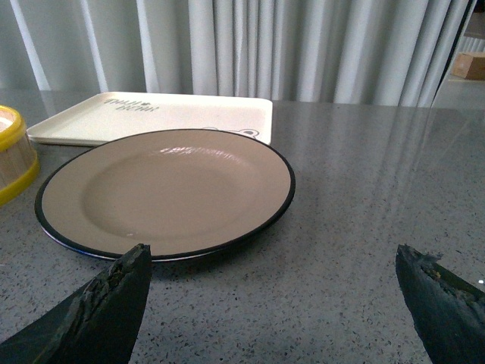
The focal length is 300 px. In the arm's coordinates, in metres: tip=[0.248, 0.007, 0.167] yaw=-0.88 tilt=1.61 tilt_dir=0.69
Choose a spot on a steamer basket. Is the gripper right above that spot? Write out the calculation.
Steamer basket: pixel (19, 162)
Going straight down, the gripper lands: below the picture
Offset right in the picture: about -0.260 m
Offset up in the picture: about 0.230 m
Picture right, in the arm's axes = (cos(yaw), sin(yaw)) = (cos(-0.88), sin(-0.88)) = (0.637, -0.771)
Picture up, in the arm's axes = (-sin(yaw), cos(yaw)) = (0.771, 0.637)
Move = offset right * picture right + offset up * picture up = -0.260 * (0.637, -0.771) + 0.230 * (0.771, 0.637) = (0.012, 0.347) m
Goal = tip + move = (0.248, 0.007) + (0.012, 0.347) = (0.260, 0.354) m
Length of the move = sqrt(0.012^2 + 0.347^2) = 0.347 m
Lined up (within 0.02 m)? 0.347 >= 0.02, so no
